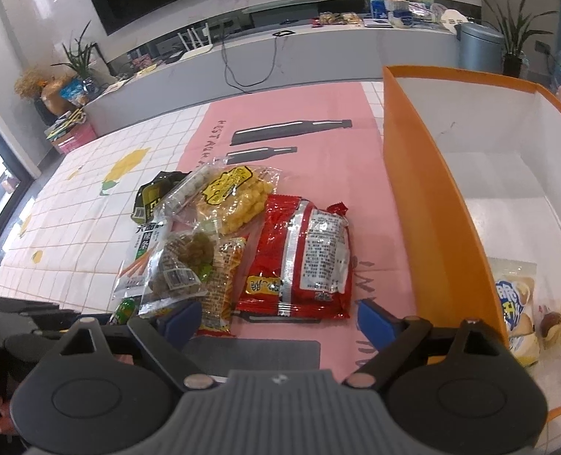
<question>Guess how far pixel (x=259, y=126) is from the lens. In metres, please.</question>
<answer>about 0.398 metres</answer>
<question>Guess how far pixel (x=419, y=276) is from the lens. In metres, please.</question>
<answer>about 0.189 metres</answer>
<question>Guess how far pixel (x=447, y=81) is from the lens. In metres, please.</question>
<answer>about 0.214 metres</answer>
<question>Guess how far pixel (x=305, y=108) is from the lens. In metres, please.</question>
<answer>about 0.409 metres</answer>
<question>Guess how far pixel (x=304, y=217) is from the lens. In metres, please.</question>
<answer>about 0.238 metres</answer>
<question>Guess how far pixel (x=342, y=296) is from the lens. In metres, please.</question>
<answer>about 0.203 metres</answer>
